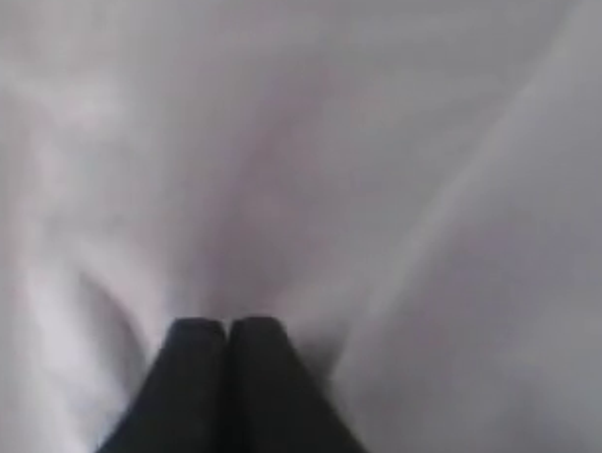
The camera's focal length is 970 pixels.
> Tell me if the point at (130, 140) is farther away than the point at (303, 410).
yep
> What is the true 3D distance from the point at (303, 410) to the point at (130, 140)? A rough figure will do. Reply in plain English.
The actual distance between the point at (303, 410) and the point at (130, 140) is close to 2 inches.
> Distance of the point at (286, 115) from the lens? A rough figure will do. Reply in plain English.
The camera is separated from the point at (286, 115) by 5 inches.
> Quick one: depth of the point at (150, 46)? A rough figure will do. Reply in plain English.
Seen from the camera, the point at (150, 46) lies at a depth of 5 inches.
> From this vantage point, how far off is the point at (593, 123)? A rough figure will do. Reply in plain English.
The point at (593, 123) has a depth from the camera of 5 inches.
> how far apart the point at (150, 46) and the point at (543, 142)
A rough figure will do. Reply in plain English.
As the crow flies, the point at (150, 46) to the point at (543, 142) is 2 inches.
